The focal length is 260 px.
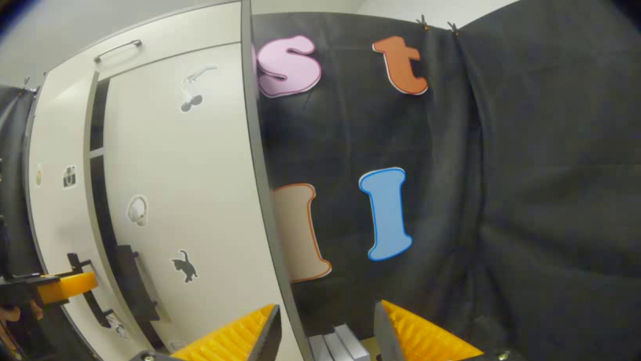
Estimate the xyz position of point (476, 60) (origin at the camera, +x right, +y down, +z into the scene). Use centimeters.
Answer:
(59.4, -54.8, 74.4)

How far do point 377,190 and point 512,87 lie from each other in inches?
24.54

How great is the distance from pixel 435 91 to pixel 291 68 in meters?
0.491

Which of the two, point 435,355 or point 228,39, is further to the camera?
point 228,39

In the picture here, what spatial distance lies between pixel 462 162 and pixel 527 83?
0.400m

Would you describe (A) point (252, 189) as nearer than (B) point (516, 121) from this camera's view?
Yes

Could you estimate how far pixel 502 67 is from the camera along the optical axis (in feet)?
2.084

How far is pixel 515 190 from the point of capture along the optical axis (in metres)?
0.615

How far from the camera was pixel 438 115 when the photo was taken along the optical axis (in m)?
0.767

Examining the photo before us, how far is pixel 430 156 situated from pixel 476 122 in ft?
0.849

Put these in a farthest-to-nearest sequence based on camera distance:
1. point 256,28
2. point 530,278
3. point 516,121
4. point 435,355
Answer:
1. point 256,28
2. point 516,121
3. point 530,278
4. point 435,355

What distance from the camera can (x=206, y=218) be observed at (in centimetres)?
34.0

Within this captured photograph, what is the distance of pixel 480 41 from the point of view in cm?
70.8

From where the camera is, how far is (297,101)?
700 millimetres

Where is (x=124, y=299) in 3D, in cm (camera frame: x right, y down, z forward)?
(-32.9, 21.2, 28.0)

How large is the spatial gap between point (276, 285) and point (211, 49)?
0.463 meters

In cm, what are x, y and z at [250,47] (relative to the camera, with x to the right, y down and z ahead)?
(-12.4, -26.9, 38.2)

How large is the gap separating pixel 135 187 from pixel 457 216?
854mm

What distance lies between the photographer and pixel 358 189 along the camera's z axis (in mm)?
711

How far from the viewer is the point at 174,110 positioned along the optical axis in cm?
34.1

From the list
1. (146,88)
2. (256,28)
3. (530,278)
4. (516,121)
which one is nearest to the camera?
(146,88)

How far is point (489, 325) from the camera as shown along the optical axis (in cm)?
66.5

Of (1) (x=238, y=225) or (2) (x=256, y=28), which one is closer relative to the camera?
(1) (x=238, y=225)
